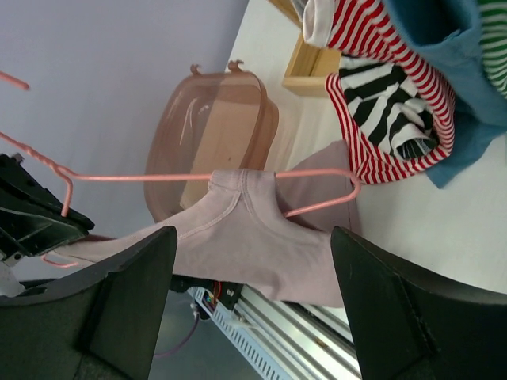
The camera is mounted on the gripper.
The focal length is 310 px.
jaw tip to the lilac garment located at (233, 213) distance (millimetres) = 107
